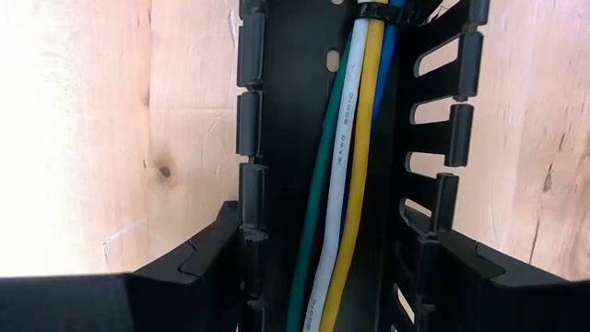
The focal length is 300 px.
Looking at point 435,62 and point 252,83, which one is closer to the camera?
point 252,83

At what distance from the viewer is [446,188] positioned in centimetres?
7.6

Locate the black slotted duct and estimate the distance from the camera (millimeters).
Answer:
[253,138], 68 millimeters

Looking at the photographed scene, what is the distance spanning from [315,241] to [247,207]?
0.113ft

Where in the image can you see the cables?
(346, 175)

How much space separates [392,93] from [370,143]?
0.68 inches

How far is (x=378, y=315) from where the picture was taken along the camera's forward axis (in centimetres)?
10.5

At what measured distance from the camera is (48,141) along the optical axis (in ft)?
0.283

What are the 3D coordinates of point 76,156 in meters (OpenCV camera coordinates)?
(-0.065, -0.004, 0.087)

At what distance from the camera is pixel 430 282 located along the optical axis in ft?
0.255

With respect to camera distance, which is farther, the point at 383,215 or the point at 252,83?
the point at 383,215

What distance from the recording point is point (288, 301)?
0.099 metres

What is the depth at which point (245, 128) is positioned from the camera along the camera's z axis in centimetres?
6.8

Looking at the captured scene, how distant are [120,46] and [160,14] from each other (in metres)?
0.015

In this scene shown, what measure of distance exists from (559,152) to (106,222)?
147 mm

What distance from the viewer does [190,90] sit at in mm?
87

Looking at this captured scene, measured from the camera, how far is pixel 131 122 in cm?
8.7

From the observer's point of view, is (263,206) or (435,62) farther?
(435,62)

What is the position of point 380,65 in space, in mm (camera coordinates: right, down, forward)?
(25, -31, 90)
